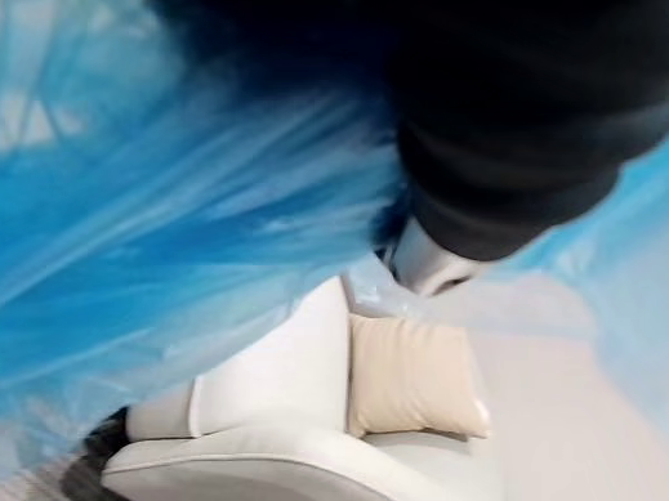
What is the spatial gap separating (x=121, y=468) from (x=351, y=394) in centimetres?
49.7

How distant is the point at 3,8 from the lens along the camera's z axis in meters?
0.07

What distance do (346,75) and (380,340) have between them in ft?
3.25

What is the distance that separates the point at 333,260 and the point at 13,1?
8.3 centimetres

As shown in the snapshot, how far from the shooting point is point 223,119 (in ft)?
0.27

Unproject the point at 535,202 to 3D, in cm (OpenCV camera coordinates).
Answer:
(3.4, -0.8, 6.5)

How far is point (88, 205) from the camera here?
9.2cm

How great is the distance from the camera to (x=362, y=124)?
0.261 ft

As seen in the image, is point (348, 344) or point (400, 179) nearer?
point (400, 179)

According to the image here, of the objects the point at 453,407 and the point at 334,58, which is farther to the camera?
the point at 453,407

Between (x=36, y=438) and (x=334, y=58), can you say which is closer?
(x=334, y=58)

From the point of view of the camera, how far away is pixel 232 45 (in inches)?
2.86

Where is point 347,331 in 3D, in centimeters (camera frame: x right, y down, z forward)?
(3.7, 22.1, 106.6)

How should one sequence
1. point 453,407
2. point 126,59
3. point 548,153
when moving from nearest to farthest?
1. point 548,153
2. point 126,59
3. point 453,407

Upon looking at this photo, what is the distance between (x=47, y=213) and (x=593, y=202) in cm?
11.4

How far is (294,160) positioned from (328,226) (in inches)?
0.82

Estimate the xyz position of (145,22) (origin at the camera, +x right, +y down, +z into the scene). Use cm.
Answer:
(-3.3, -4.0, 7.1)

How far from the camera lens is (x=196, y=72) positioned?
7.5cm

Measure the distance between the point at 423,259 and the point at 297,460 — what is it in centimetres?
54.3

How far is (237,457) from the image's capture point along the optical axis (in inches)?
21.62

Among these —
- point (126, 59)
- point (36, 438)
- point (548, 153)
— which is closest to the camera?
point (548, 153)

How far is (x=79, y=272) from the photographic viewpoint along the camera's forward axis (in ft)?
0.34

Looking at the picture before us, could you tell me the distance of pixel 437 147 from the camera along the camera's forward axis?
6.2cm
